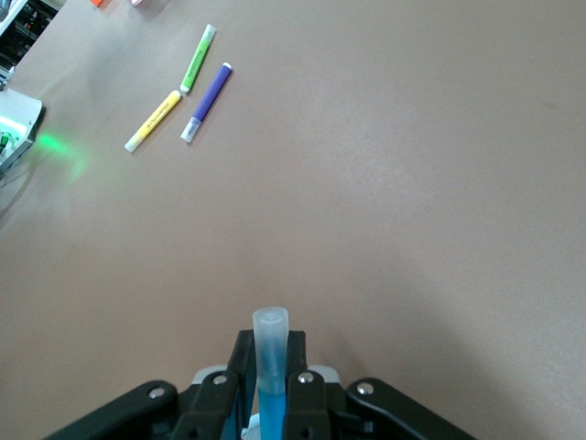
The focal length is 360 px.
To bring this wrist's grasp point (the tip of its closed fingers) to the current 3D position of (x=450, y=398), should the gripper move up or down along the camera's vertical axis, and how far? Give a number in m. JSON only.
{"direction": "down", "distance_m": 0.059}

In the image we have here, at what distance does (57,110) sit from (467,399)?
108.2 cm

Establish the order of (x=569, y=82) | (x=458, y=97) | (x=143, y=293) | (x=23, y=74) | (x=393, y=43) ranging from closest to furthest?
(x=569, y=82)
(x=458, y=97)
(x=393, y=43)
(x=143, y=293)
(x=23, y=74)

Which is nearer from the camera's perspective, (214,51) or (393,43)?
(393,43)

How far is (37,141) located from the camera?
35.85 inches

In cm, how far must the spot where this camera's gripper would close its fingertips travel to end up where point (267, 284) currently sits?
18.8

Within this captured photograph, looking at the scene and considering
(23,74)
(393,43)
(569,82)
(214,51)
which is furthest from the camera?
(23,74)

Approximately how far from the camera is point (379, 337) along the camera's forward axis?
0.905 feet

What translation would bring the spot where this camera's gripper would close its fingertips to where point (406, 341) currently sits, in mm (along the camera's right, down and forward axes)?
(94, 30, 101)

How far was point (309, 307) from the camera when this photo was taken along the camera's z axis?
12.51 inches

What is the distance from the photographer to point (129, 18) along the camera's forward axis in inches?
34.80

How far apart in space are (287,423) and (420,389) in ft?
0.64

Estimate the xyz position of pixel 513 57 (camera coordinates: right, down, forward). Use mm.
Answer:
(188, -141, 303)

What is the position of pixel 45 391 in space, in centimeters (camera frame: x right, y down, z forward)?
(-34.5, 23.5, 48.4)

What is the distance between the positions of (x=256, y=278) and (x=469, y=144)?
0.758 feet

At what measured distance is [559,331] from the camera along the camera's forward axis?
0.22 meters

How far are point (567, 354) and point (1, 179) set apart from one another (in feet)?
4.03

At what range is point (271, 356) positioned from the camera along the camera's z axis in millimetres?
146

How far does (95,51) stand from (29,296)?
0.67 m

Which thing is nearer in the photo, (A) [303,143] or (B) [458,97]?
(B) [458,97]

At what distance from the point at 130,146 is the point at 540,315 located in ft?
2.00

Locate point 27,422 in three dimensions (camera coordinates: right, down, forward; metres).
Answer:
(-0.363, 0.272, 0.479)

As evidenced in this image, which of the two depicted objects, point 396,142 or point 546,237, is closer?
point 546,237

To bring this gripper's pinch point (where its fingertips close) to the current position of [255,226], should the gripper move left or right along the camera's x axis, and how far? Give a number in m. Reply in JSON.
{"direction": "left", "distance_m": 0.033}

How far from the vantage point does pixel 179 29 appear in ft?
2.28

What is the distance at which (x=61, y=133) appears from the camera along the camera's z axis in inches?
32.79

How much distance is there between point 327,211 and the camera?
0.35m
